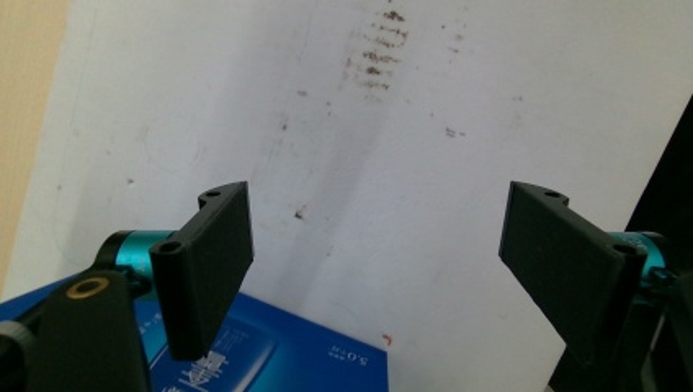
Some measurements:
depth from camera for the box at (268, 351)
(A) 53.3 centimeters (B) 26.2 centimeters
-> (B)
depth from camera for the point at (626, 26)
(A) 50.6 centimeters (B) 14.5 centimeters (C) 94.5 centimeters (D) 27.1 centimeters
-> (D)
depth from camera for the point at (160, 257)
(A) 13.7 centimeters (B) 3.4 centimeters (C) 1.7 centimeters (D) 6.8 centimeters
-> (D)
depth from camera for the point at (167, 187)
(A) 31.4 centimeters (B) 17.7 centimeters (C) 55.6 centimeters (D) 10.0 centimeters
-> (A)
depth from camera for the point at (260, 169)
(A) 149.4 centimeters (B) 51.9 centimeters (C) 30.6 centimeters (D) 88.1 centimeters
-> (C)
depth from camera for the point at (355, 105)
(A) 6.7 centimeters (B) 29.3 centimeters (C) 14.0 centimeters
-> (B)
